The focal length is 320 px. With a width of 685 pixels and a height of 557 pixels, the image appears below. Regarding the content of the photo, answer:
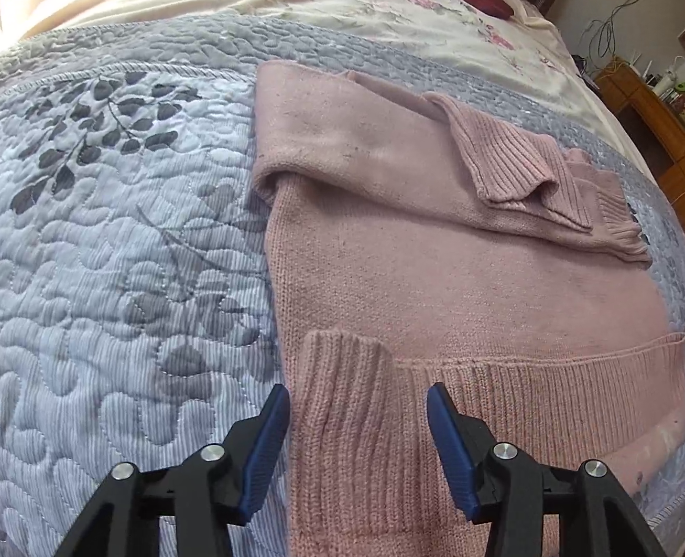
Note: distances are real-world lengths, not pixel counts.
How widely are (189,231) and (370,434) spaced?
13.2cm

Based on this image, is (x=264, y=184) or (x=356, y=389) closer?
(x=356, y=389)

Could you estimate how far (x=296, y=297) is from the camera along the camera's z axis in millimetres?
146

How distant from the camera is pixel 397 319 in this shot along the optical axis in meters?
0.162

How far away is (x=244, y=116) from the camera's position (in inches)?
8.78

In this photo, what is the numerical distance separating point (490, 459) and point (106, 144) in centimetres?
26.7

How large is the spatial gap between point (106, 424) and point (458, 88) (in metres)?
0.502

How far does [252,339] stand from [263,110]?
0.531 ft

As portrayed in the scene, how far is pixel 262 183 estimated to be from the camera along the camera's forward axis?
178 mm

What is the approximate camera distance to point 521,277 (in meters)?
0.214

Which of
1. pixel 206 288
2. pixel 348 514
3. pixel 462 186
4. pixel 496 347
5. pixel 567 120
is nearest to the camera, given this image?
pixel 348 514

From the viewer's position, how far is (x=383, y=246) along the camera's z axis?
186mm

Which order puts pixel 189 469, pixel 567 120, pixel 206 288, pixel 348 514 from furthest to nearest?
pixel 567 120, pixel 206 288, pixel 348 514, pixel 189 469

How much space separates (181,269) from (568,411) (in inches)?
9.83

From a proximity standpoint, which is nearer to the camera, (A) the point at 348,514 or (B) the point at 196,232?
(A) the point at 348,514

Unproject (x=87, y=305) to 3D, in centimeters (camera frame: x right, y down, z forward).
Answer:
(-12.1, 0.9, 11.7)

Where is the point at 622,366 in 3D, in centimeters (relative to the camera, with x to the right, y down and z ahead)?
(24.9, 7.2, 19.8)

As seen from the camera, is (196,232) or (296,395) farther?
(196,232)

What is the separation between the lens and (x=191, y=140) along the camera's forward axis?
18.9cm

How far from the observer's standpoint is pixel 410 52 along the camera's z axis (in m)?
0.373

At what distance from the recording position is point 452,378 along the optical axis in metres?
0.151

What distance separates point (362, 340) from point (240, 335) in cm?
5.6

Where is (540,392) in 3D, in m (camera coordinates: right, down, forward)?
(0.124, 0.069, 0.165)
